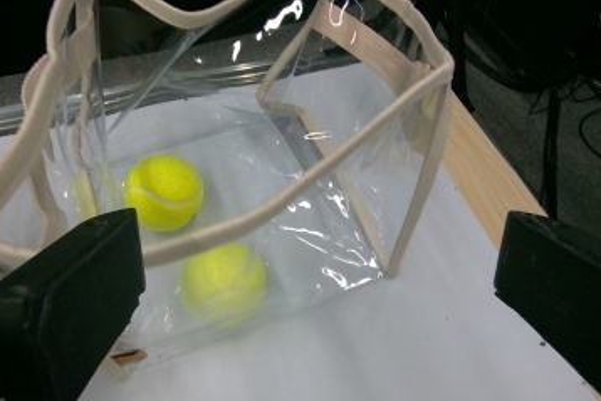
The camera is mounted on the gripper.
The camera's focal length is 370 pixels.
Can you estimate how wide the fuzzy yellow-green tennis ball seen at 163,190 actually is?
Approximately 6.2 centimetres.
Which is closer to where the photo was taken from, the bag or the fuzzy yellow-green tennis ball seen at 163,190?
Going with the fuzzy yellow-green tennis ball.
If you stretched a string from the bag seen at 188,98 straight to the fuzzy yellow-green tennis ball seen at 163,190, how long would it be?
The distance is about 15.2 centimetres.
